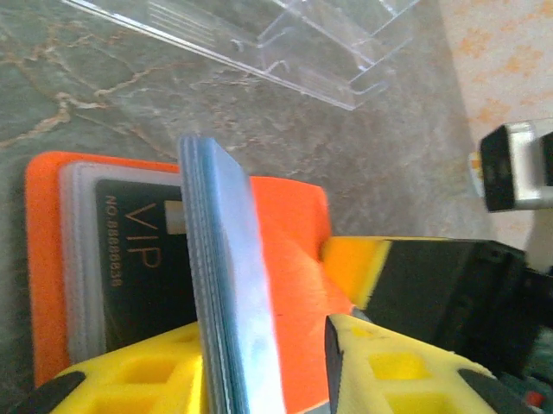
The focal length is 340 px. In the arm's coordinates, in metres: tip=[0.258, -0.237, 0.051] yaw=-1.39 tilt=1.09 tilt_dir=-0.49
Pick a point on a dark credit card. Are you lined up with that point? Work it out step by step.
Dark credit card: at (147, 279)
Where the gripper would land if lowered straight down: (188, 330)
Error right in the picture ≈ -0.025 m
Error up in the picture ≈ 0.016 m
Picture right, in the arm's axes = (cos(yaw), sin(yaw)) = (cos(-1.39), sin(-1.39)) = (0.180, -0.984)
Picture up, in the arm's axes = (-sin(yaw), cos(yaw)) = (0.984, 0.180)
Move = error right · picture right + error up · picture up = -0.025 · (0.180, -0.984) + 0.016 · (0.984, 0.180) = (0.011, 0.027) m
Target = tip + move = (0.258, -0.237) + (0.011, 0.027) = (0.269, -0.210) m
Distance to move = √(0.011² + 0.027²) = 0.029 m
Lined up (within 0.02 m)? 0.029 ≥ 0.02, so no
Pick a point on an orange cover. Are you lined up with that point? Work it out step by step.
Orange cover: at (292, 211)
Where the gripper would land if lowered straight down: (188, 330)
Error right in the picture ≈ 0.049 m
Error up in the picture ≈ 0.054 m
Picture right, in the arm's axes = (cos(yaw), sin(yaw)) = (cos(-1.39), sin(-1.39)) = (0.180, -0.984)
Picture up, in the arm's axes = (-sin(yaw), cos(yaw)) = (0.984, 0.180)
Move = error right · picture right + error up · picture up = 0.049 · (0.180, -0.984) + 0.054 · (0.984, 0.180) = (0.062, -0.038) m
Target = tip + move = (0.258, -0.237) + (0.062, -0.038) = (0.320, -0.275) m
Distance to move = √(0.062² + (-0.038)²) = 0.073 m
Lined up (within 0.02 m)? 0.073 ≥ 0.02, so no
